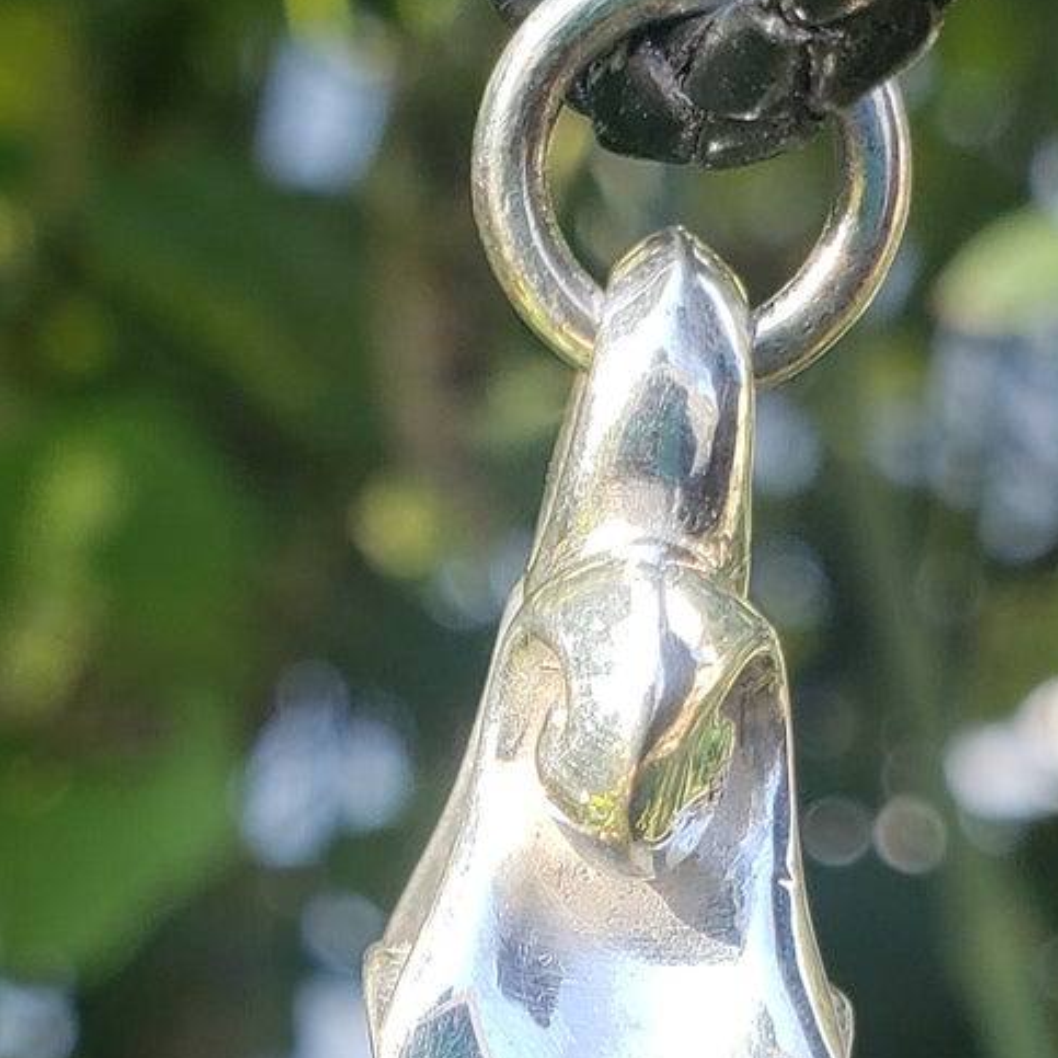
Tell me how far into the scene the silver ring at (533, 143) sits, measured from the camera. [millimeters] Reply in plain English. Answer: Relative to the camera, the silver ring at (533, 143) sits at a depth of 106 millimeters.
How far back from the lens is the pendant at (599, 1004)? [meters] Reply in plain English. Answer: Relative to the camera, the pendant at (599, 1004) sits at a depth of 0.098 meters.
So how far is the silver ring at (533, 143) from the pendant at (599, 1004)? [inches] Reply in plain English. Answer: Taking depth into account, the silver ring at (533, 143) and the pendant at (599, 1004) are 0.9 inches apart.
